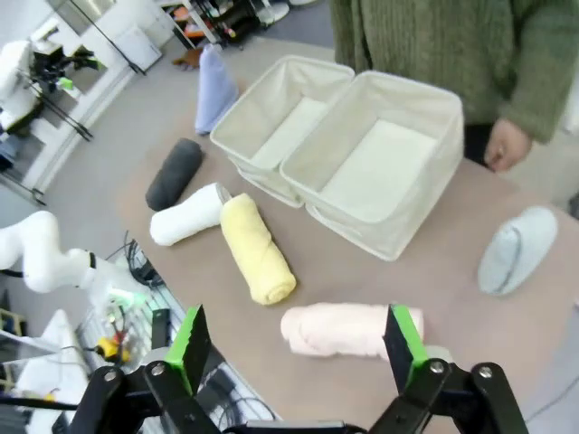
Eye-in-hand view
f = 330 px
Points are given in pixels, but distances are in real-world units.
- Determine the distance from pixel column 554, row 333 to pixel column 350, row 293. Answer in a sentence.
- The estimated distance from pixel column 350, row 293 to pixel column 554, row 333 is 37.0cm.
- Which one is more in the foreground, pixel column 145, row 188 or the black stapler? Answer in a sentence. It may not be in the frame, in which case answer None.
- None
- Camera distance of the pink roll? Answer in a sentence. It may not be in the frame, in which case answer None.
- From the viewpoint of this photo, the pink roll is 45.8cm away.
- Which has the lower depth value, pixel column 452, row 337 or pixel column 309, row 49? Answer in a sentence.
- Depth-wise, of pixel column 452, row 337 and pixel column 309, row 49, the nearer is pixel column 452, row 337.
